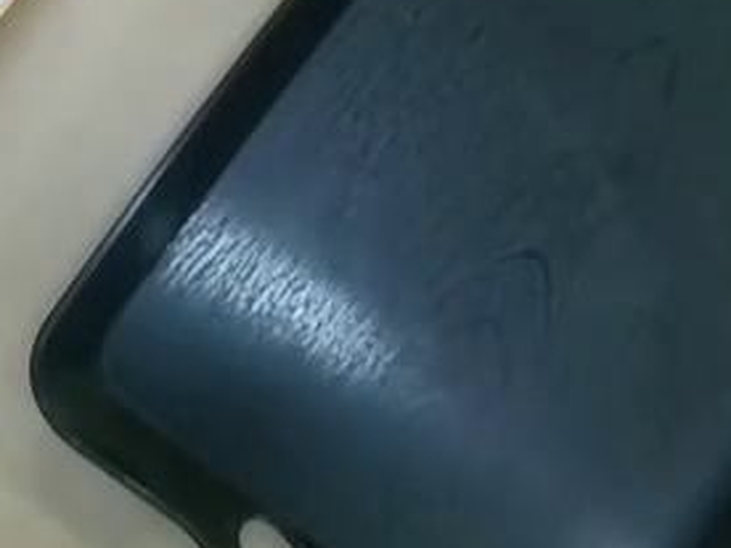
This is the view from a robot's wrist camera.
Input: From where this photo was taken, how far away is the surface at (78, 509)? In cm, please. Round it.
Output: 33 cm
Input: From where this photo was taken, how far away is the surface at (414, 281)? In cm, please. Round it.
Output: 36 cm
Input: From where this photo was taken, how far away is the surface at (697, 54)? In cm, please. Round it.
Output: 38 cm
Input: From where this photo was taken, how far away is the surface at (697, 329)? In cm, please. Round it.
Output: 38 cm
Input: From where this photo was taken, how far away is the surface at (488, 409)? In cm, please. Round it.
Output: 36 cm
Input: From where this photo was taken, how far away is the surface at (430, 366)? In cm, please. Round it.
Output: 36 cm
